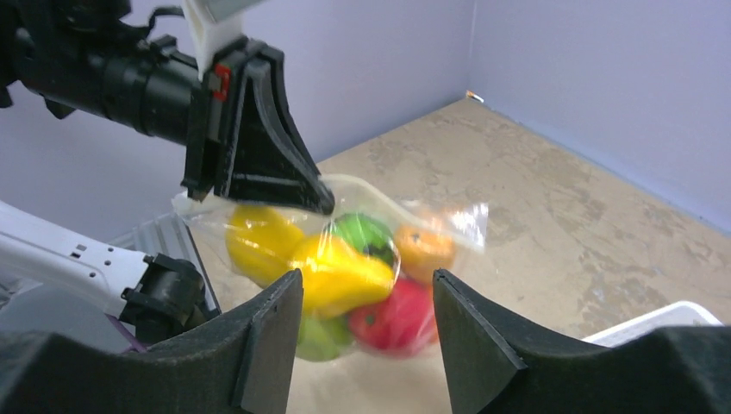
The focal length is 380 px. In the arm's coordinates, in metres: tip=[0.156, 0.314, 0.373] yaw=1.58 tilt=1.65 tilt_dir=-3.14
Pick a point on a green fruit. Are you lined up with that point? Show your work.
Green fruit: pixel (356, 228)
Spot straight below the gripper: below the picture
Error right in the picture ≈ -0.019 m
Error up in the picture ≈ 0.120 m
Picture right, in the arm's axes = (cos(yaw), sin(yaw)) = (cos(1.58), sin(1.58)) = (-0.009, 1.000)
Picture up, in the arm's axes = (-sin(yaw), cos(yaw)) = (-1.000, -0.009)
Move = error right × picture right + error up × picture up = -0.019 × (-0.009, 1.000) + 0.120 × (-1.000, -0.009) = (-0.120, -0.020) m
New position = tip + move = (0.156, 0.314) + (-0.120, -0.020) = (0.036, 0.294) m
Length of the move = √((-0.120)² + (-0.020)²) = 0.122 m
Lined up (within 0.02 m)? 0.122 ≥ 0.02, so no
